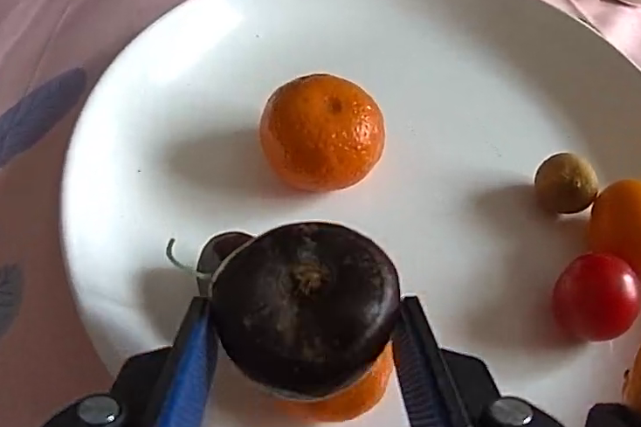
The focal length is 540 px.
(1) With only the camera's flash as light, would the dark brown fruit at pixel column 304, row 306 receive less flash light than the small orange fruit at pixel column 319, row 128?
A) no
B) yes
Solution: A) no
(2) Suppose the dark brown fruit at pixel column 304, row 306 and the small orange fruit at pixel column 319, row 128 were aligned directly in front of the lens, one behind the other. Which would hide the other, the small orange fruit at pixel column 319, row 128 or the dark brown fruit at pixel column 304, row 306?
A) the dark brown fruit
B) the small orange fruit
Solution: A) the dark brown fruit
